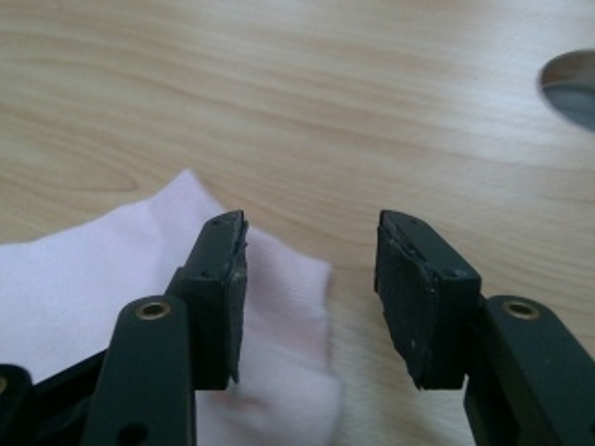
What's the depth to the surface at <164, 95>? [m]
0.169 metres
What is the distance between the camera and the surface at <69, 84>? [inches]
7.0 inches
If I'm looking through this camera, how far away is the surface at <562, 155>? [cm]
14.1 centimetres
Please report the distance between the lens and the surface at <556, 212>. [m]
0.129 metres
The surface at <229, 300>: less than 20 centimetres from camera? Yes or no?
yes
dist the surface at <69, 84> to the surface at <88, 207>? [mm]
74 millimetres
